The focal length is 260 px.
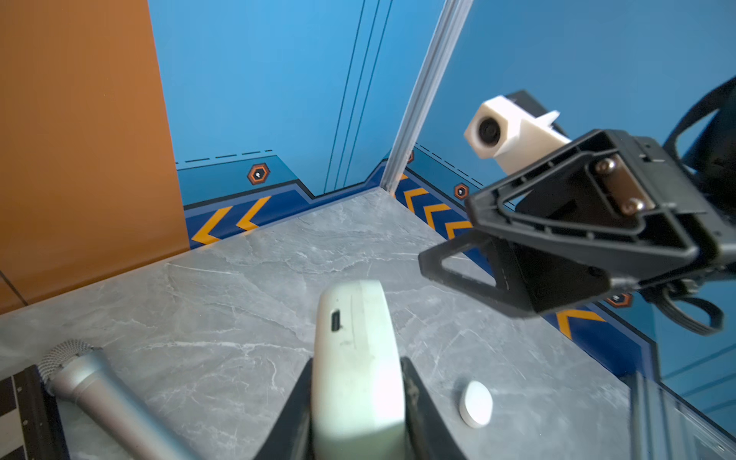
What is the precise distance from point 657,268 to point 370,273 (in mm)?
459

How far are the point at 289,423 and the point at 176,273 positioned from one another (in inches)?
18.24

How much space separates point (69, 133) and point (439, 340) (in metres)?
0.591

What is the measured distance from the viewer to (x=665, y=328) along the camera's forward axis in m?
0.515

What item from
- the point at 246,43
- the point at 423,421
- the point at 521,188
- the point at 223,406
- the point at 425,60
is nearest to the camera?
the point at 423,421

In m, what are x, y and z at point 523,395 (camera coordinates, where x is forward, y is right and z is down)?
(0.445, 0.285, 0.275)

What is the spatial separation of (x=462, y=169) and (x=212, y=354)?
67.6 centimetres

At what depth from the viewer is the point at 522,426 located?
0.407 meters

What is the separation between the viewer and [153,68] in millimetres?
312

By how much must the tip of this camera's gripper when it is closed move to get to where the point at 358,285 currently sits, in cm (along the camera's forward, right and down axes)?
(0.3, 0.1, -3.0)

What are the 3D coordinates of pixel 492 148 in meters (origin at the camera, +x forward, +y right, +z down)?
(0.198, 0.102, -0.055)

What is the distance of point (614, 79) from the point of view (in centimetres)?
47.5

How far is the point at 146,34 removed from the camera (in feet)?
0.954

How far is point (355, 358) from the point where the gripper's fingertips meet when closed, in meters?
0.026

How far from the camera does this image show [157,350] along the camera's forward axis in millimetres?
343

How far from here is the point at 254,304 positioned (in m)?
0.428

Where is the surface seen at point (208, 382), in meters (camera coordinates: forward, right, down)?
(0.334, -0.194, 0.191)

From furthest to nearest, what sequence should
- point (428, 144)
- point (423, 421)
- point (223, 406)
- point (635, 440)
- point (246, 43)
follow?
1. point (428, 144)
2. point (635, 440)
3. point (246, 43)
4. point (223, 406)
5. point (423, 421)

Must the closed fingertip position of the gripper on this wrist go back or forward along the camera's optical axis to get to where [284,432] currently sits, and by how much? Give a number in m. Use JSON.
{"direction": "back", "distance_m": 0.032}

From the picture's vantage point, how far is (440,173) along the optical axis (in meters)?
0.753

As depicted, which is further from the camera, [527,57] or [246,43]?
[527,57]

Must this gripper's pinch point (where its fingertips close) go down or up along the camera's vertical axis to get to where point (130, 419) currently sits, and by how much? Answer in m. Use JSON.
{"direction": "down", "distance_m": 0.137}

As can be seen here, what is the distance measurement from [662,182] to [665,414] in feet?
2.260

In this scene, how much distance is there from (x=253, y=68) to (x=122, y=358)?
16.18 inches

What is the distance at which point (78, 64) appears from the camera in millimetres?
268

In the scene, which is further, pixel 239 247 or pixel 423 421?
pixel 239 247

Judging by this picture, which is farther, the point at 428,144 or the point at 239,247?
the point at 428,144
